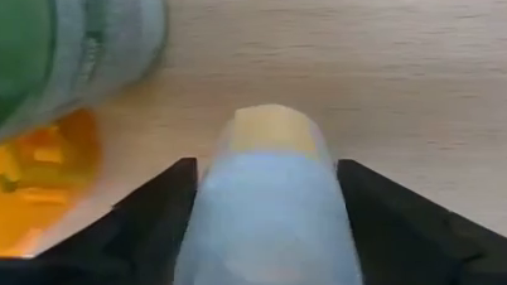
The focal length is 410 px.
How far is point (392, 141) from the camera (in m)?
0.126
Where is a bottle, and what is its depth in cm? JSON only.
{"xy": [266, 276], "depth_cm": 6.8}
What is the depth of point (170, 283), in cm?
7.6
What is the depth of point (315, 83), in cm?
12.5
